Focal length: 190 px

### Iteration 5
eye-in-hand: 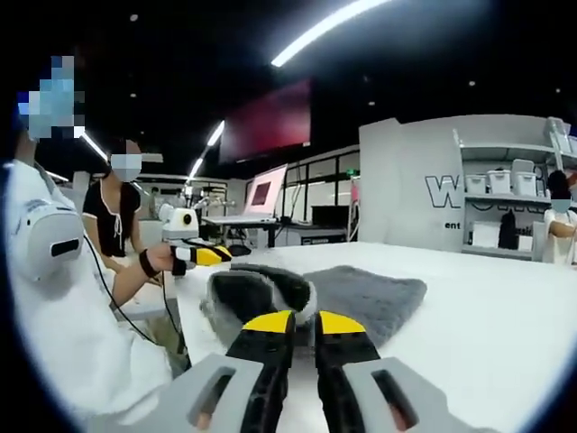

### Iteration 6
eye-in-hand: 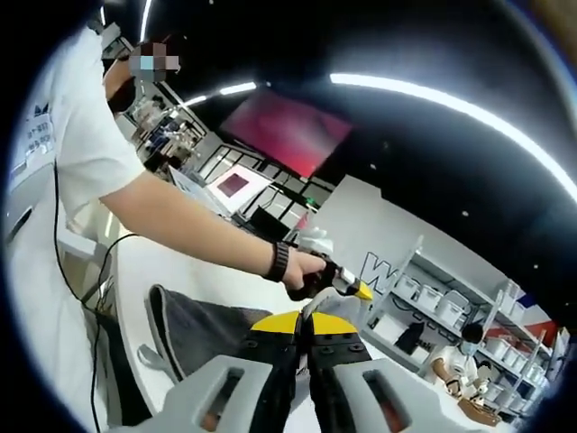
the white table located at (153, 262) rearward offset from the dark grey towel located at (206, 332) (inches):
2
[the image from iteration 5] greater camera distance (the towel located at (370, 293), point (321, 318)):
towel located at (370, 293)

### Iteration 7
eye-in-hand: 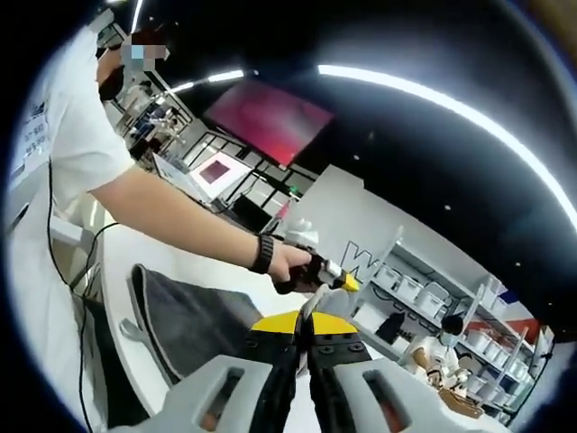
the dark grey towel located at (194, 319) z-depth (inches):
10

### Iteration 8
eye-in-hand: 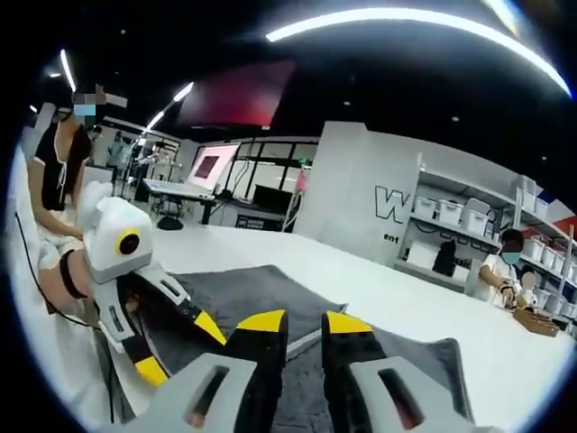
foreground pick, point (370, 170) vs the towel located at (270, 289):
towel located at (270, 289)
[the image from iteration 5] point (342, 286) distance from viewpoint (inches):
13
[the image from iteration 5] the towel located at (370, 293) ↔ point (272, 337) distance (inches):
10
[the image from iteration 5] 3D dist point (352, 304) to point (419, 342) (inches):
5
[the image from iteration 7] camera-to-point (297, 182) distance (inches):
162
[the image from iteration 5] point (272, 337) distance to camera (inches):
3
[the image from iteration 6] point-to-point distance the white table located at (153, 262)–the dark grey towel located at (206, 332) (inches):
7
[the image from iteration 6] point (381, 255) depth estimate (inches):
106
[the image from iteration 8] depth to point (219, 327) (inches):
8
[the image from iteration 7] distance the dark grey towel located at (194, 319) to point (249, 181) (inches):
174
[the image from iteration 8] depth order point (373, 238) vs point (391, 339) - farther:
point (373, 238)
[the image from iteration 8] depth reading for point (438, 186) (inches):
78
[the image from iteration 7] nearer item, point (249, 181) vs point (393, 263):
point (393, 263)
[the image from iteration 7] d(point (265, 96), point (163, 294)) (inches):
37
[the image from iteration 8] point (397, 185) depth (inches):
98
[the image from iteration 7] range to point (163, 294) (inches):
9
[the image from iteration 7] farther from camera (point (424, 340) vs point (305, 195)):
point (305, 195)
